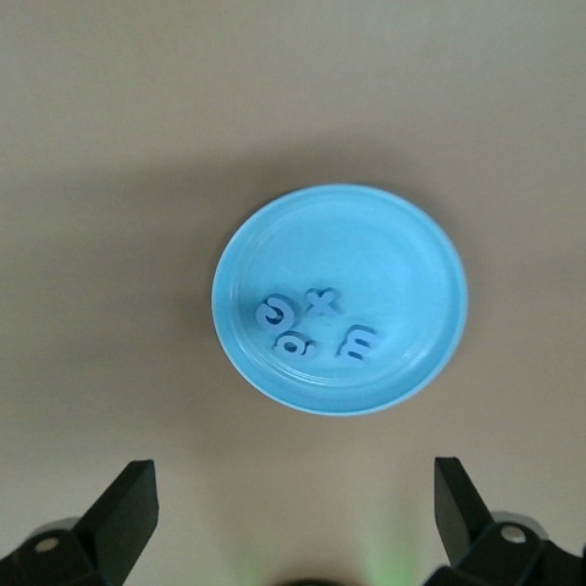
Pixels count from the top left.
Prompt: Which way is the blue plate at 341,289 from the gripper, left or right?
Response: right

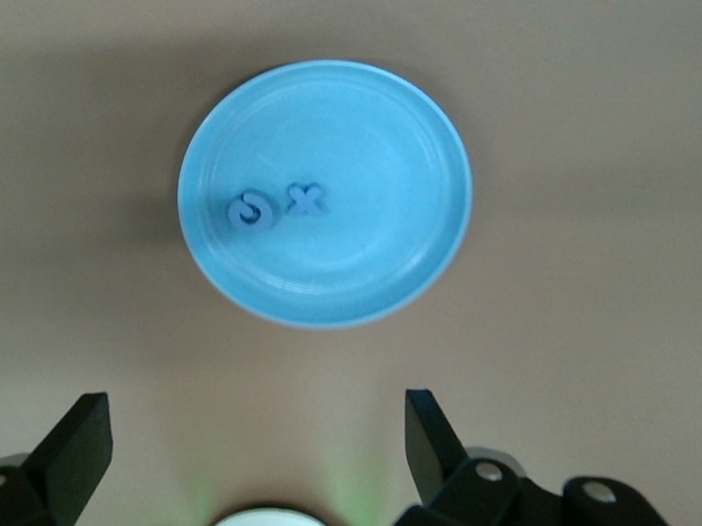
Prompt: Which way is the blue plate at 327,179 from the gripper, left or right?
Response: right

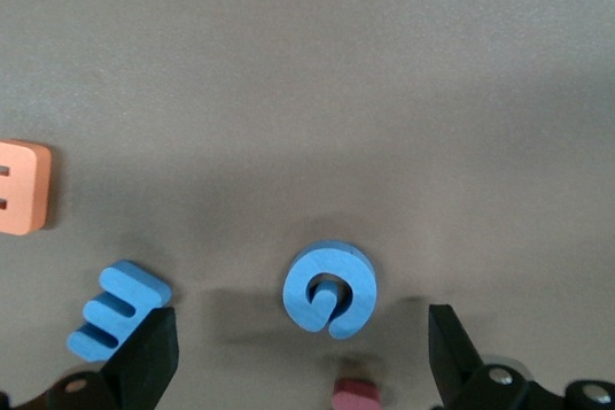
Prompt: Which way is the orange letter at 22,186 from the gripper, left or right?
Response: left

